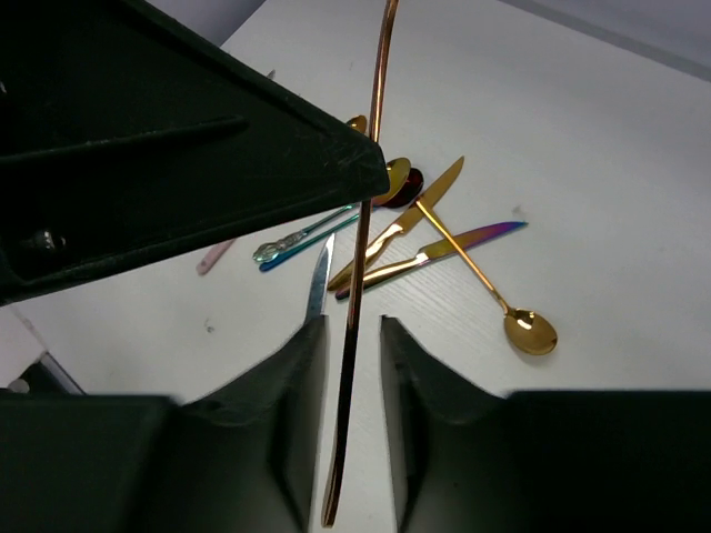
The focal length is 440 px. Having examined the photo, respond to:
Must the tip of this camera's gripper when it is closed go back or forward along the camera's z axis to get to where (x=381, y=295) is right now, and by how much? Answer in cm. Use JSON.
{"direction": "forward", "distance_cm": 30.9}

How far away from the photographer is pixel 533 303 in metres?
0.43

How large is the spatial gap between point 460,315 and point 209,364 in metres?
0.27

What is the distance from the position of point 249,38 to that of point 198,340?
434 mm

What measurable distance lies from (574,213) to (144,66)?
46.0 centimetres

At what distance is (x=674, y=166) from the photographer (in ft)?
1.50

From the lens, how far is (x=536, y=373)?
0.41 metres

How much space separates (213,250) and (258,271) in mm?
62

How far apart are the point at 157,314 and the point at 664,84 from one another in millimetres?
635

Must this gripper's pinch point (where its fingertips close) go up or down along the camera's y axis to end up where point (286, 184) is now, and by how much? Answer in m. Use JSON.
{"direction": "up", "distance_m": 0.039}

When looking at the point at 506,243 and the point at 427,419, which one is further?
the point at 506,243

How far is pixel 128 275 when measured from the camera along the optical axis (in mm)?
516

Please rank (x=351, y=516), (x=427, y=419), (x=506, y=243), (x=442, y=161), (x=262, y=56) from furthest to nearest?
(x=262, y=56) → (x=442, y=161) → (x=506, y=243) → (x=351, y=516) → (x=427, y=419)

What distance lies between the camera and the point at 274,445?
0.07m

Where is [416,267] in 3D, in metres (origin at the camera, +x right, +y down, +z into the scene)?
(0.068, 0.003, 0.463)

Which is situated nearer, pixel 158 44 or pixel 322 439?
pixel 158 44

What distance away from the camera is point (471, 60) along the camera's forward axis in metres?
0.55

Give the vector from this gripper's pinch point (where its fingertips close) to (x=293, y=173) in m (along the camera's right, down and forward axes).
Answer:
(-0.013, -0.042, -0.047)

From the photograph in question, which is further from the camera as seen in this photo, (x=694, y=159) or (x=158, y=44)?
(x=694, y=159)

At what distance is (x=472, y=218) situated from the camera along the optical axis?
0.47 meters

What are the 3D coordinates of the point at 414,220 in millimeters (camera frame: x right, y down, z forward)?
(69, -48, 481)

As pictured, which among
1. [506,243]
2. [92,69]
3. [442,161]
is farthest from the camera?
[442,161]

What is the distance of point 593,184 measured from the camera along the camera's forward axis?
46.5cm

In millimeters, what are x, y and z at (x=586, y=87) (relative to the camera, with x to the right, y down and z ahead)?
(276, -209, 510)

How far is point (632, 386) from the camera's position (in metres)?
0.39

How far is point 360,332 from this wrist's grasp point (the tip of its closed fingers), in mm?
303

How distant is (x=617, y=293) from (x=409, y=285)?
0.20m
